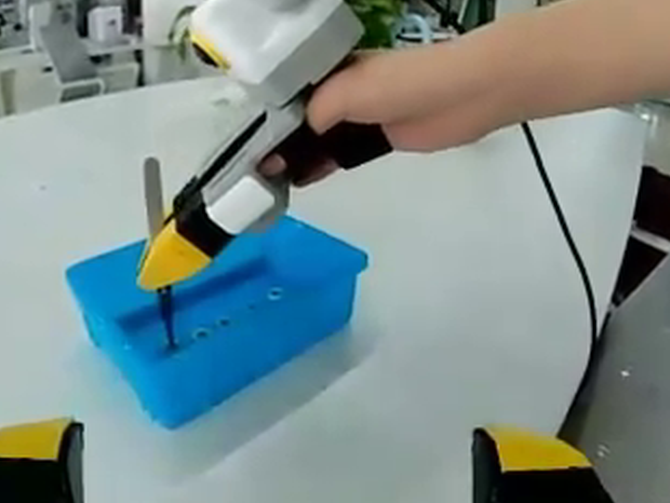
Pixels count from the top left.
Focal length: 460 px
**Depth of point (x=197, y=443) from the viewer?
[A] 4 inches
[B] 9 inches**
[B] 9 inches

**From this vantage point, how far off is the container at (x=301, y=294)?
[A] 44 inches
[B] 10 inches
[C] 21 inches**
[B] 10 inches

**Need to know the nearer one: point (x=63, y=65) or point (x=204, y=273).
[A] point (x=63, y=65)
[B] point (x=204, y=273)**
[B] point (x=204, y=273)

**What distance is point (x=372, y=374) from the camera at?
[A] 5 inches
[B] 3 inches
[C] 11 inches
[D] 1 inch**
[C] 11 inches

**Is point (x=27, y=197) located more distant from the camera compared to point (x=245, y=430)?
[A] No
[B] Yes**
[B] Yes

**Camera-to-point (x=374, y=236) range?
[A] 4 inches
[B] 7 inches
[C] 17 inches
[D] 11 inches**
[C] 17 inches

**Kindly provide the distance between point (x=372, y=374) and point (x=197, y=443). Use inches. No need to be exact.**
5 inches.

